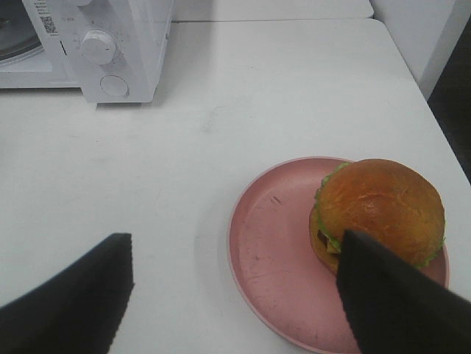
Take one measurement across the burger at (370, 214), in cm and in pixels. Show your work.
Real size ≈ 11.9 cm
Edge pixels: (310, 218), (443, 211)
Apparent size = √((443 - 310)² + (218 - 211)²) = 133 px
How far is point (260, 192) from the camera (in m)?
0.410
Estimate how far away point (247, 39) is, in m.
0.648
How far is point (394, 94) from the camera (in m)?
0.545
